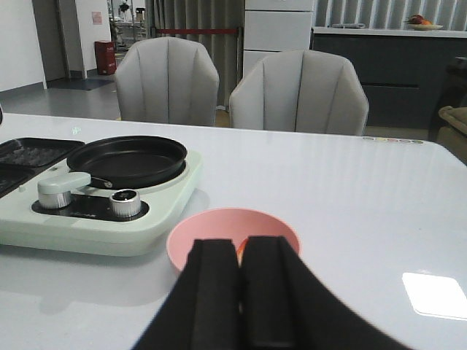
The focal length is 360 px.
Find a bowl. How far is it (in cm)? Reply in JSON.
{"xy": [236, 224], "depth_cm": 41.3}
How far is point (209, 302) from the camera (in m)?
0.081
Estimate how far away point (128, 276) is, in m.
0.393
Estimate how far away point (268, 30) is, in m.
3.097
